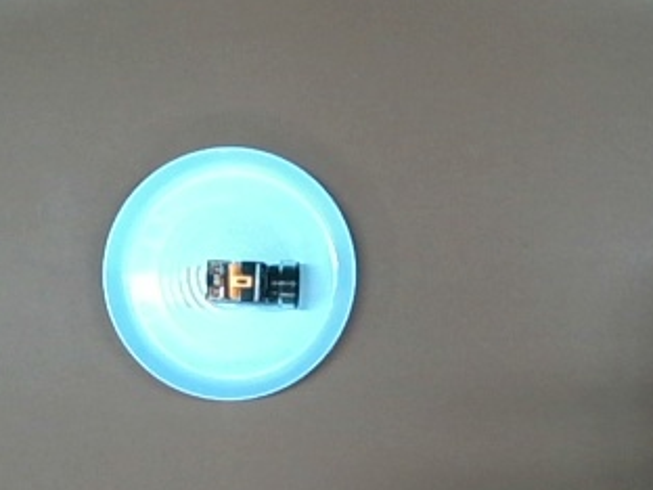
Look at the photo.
Question: Quick one: is the blue plate under 10 cm wide?
Answer: No.

